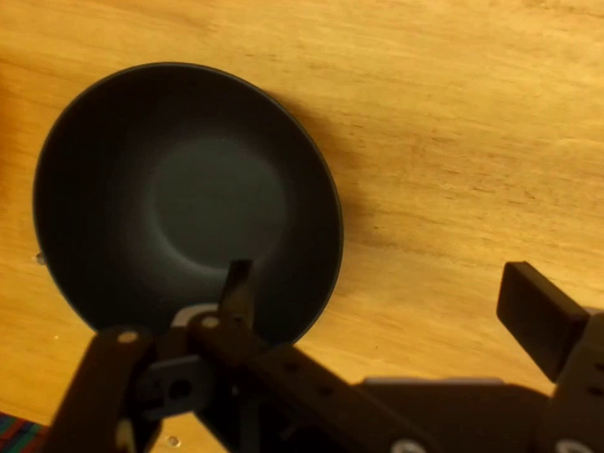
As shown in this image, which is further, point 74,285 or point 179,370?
point 74,285

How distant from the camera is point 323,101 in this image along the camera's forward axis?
0.277 meters

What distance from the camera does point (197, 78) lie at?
0.764 ft

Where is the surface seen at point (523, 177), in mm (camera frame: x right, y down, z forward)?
(129, -29, 273)

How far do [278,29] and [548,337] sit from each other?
0.217 m

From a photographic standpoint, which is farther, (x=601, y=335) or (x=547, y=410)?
(x=601, y=335)

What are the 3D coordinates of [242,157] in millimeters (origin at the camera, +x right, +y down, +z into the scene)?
(-37, -43, 286)

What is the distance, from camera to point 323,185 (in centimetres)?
24.8

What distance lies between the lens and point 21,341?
1.189ft

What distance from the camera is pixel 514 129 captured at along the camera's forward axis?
0.267 metres

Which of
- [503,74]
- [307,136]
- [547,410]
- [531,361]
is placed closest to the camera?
[547,410]

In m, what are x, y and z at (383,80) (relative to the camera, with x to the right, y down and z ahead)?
(0.047, -0.085, 0.269)

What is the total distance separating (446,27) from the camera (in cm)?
25.7

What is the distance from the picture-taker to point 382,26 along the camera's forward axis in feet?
0.856

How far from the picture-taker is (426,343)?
1.023ft

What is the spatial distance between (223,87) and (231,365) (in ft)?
0.575

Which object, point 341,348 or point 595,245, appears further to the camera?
point 341,348

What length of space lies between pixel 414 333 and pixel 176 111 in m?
0.207

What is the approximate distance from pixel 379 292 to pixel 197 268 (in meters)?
0.122

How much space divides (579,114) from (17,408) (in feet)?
1.520

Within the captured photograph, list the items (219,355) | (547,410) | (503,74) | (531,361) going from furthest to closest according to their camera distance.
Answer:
(531,361) → (503,74) → (219,355) → (547,410)

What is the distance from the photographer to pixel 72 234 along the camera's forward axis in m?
0.270

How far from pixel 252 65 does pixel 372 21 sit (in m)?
0.074
